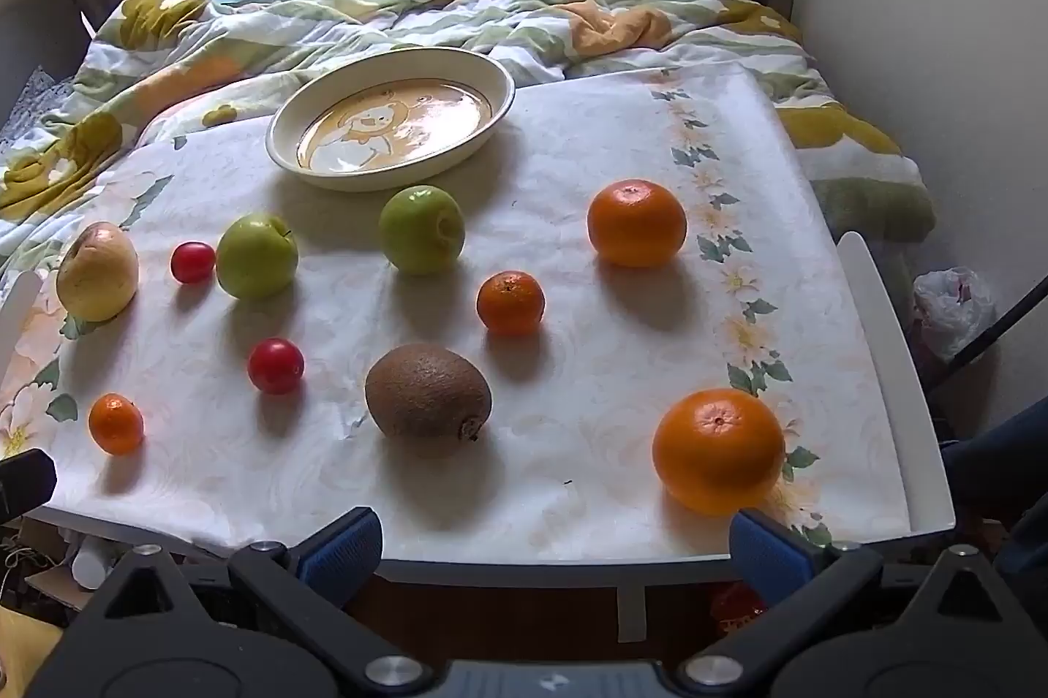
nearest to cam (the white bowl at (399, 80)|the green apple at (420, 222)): green apple
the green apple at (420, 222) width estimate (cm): 4.8
